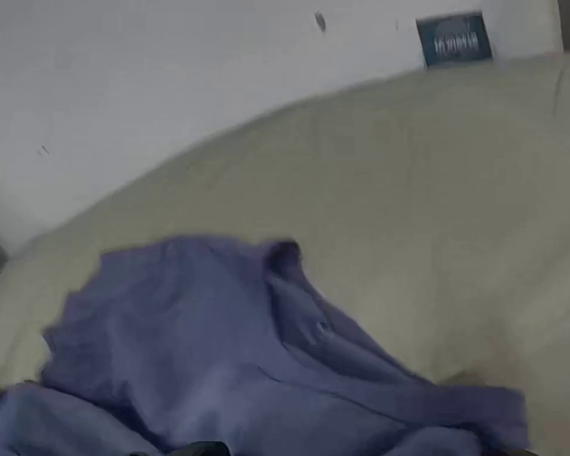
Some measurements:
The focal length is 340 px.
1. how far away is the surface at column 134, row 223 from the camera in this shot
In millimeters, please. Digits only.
566
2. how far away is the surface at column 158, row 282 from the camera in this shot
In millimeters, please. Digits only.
304
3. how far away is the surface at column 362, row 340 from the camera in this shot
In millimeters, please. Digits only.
179
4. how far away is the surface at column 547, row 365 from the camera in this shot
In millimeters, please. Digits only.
117
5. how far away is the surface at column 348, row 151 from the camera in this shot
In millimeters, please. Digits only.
417
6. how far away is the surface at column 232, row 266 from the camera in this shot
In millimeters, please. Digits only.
262
